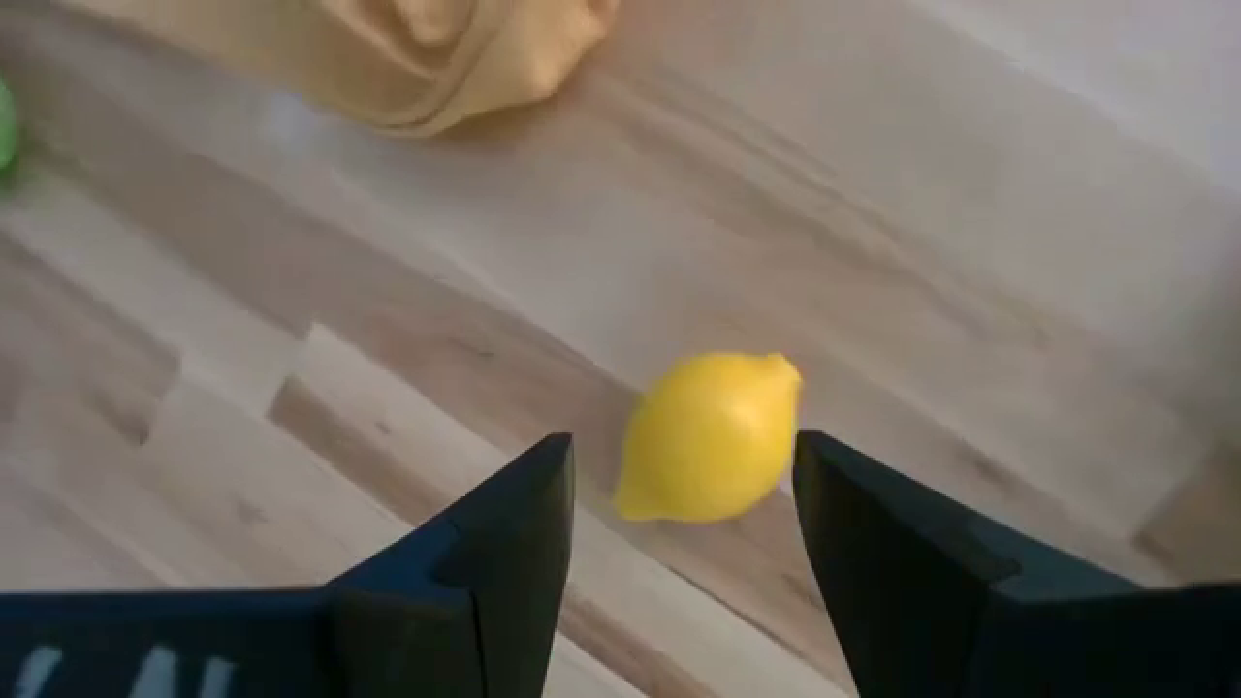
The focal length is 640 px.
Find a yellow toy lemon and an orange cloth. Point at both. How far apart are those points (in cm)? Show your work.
Yellow toy lemon: at (712, 425), depth ≈ 16.2 cm
Orange cloth: at (415, 64), depth ≈ 17.4 cm
Difference in the image plane ≈ 12.7 cm
Depth difference = 17.4 - 16.2 = 1.2 cm
Straight-line distance = √(difference in the image plane² + depth difference²) = √(12.7² + 1.2²) = 12.8 cm
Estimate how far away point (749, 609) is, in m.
0.206
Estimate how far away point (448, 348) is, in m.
0.214
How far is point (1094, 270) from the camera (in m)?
0.172
